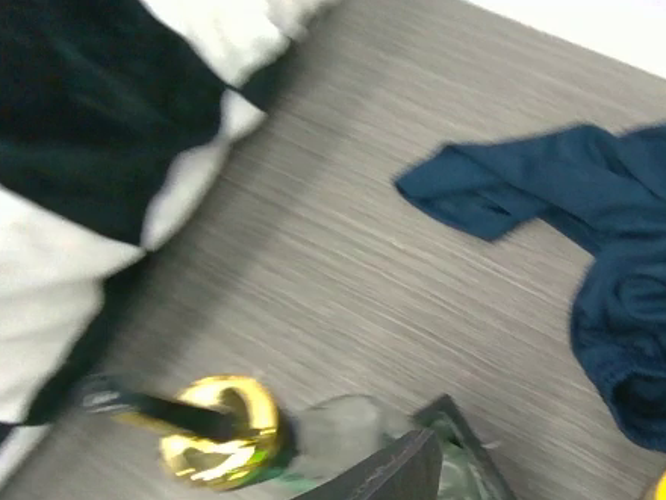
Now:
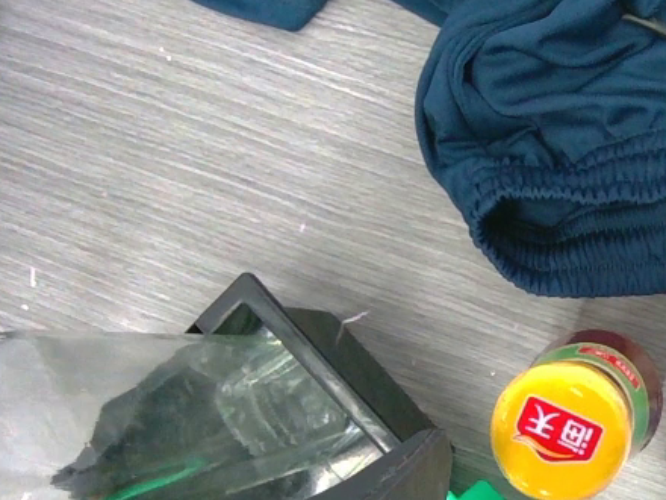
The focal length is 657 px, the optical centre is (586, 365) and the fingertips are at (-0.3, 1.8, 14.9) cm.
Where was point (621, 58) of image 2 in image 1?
out of view
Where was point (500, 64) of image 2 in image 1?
[638, 286]
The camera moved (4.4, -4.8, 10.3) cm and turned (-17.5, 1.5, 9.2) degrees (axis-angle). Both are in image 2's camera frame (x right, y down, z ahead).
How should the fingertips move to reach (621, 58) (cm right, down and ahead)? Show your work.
In image 1: out of view, so can't triangulate
Depth ~ 29.6 cm
Right of the camera = (x - centre x) * depth / focal length = (621 - 586) * 29.6 / 657 = 1.6 cm
Down from the camera = (y - centre y) * depth / focal length = (58 - 365) * 29.6 / 657 = -13.8 cm
Offset = (right, down, depth) - fingertips = (1.6, -13.8, 29.6) - (-0.3, 1.8, 14.9) = (1.9, -15.6, 14.7) cm
Between the fingers? no
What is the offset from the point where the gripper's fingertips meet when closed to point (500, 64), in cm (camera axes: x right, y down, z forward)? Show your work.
In image 1: (638, 286)
Lens distortion: small
Corrected for the turn = (638, 286) rotated by (17.5, -1.5, -9.2) degrees = (593, 62)
Disparity in x = 593 - 500 = 93 px
Pixels from centre = 593 - 586 = 7 px
Depth = (focal length * move right - pixels from centre * move ahead) / disparity = (657 * 4.4 - 7 * 10.3) / 93 = (2890.8 - 72.1) / 93 = 2818.7 / 93 = 30.3 cm
Right of the camera = (x - centre x) * depth / focal length = (500 - 586) * 30.3 / 657 = -4.0 cm
Down from the camera = (y - centre y) * depth / focal length = (64 - 365) * 30.3 / 657 = -13.9 cm
Offset = (right, down, depth) - fingertips = (-4.0, -13.9, 30.3) - (-0.3, 1.8, 14.9) = (-3.7, -15.7, 15.4) cm
Between the fingers? no
